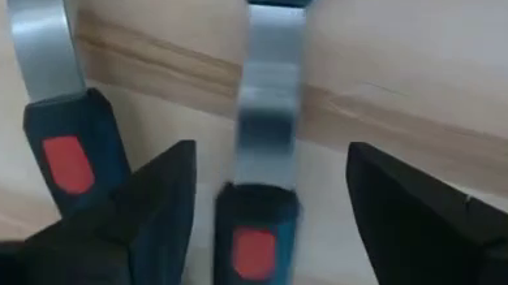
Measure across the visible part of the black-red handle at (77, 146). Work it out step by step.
True size ≈ 2.5 cm
Edges: (39, 163), (117, 130)
Size in pixels = √((117 - 39)² + (163 - 130)²) = 85 px
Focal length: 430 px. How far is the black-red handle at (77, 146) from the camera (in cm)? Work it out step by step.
Depth = focal length · true size / size in pixels = 430 · 2.5 / 85 = 12.6 cm
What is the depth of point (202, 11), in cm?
13.8
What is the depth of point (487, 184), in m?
0.150
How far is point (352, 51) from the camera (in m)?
0.139
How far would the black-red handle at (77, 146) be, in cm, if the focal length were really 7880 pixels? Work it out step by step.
Depth = focal length · true size / size in pixels = 7880 · 2.5 / 85 = 231.8 cm
